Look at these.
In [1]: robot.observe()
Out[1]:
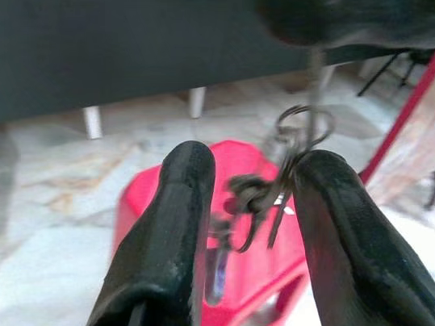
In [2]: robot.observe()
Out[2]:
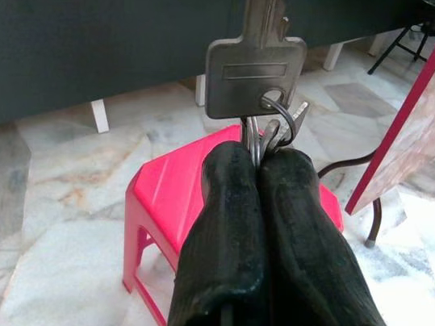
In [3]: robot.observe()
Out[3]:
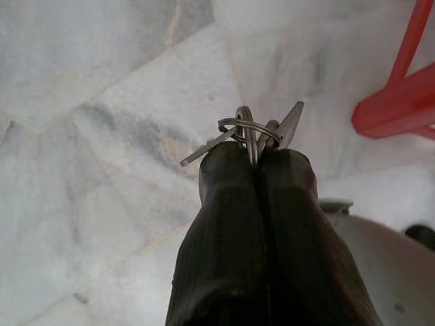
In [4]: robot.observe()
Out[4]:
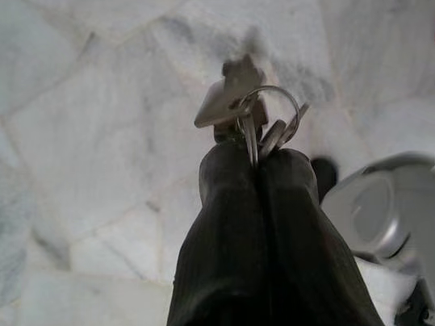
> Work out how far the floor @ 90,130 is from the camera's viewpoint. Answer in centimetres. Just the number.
72.4
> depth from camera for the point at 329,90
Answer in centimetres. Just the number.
63.8
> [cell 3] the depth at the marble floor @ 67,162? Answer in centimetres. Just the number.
70.7
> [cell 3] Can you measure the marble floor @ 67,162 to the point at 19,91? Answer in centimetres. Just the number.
19.1
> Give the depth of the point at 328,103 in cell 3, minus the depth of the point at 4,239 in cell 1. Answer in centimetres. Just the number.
-26.4
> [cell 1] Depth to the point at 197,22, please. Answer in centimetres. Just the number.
96.4
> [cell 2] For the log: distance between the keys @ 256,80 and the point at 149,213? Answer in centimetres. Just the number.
41.1
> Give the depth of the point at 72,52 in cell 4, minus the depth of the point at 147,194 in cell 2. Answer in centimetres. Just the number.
21.1
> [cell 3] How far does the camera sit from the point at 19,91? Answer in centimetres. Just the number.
71.9
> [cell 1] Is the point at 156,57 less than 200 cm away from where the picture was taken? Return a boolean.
true
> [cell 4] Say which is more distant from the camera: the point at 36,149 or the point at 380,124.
point at 36,149
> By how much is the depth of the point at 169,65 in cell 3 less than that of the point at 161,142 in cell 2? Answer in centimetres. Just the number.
53.0
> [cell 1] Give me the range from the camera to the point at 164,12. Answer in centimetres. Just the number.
89.6
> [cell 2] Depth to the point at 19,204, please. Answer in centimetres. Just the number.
98.6
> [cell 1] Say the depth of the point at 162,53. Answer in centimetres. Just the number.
98.1
